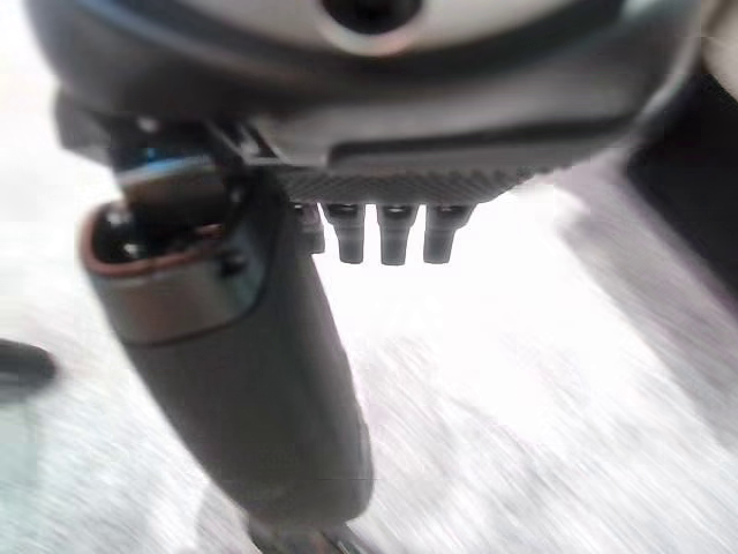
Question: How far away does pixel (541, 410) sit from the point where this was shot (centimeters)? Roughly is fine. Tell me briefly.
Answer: In this image, the depth of pixel (541, 410) is roughly 42 cm.

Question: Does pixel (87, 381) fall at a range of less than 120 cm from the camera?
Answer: yes

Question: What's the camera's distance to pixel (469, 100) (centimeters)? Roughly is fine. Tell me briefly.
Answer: Looking through the camera, pixel (469, 100) is about 5 cm away.

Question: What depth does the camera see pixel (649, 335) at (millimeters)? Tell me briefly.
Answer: Measured from the camera, pixel (649, 335) is 445 mm away.

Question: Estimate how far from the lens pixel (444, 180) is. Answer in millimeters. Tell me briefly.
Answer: The estimated depth of pixel (444, 180) from the camera is 71 mm.

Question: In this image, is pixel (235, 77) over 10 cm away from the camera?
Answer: no

